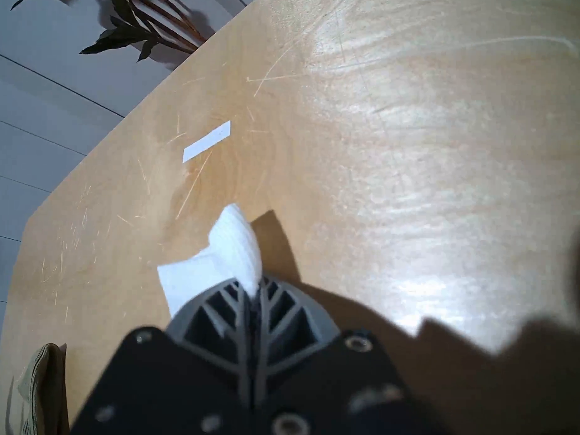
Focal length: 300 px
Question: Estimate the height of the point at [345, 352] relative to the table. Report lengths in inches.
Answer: 1.0 inches.

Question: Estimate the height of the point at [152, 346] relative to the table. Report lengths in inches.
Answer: 2.1 inches.

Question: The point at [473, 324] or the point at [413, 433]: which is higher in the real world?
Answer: The point at [413, 433].

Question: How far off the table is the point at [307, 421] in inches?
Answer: 1.5 inches.

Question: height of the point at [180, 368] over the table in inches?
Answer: 2.0 inches.

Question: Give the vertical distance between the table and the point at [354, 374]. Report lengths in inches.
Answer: 1.1 inches.

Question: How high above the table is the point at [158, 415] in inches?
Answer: 2.2 inches.

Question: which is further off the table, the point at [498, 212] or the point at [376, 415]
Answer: The point at [376, 415].

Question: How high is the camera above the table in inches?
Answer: 3.6 inches.

